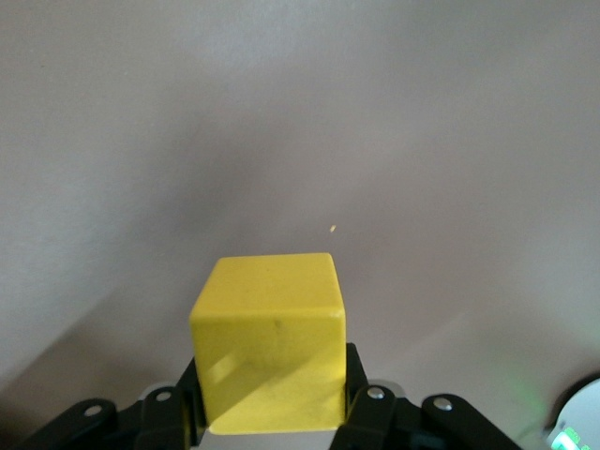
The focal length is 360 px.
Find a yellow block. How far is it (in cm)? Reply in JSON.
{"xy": [267, 318], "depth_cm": 11.3}
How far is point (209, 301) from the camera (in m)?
0.123
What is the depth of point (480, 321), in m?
0.439
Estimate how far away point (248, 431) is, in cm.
12.6
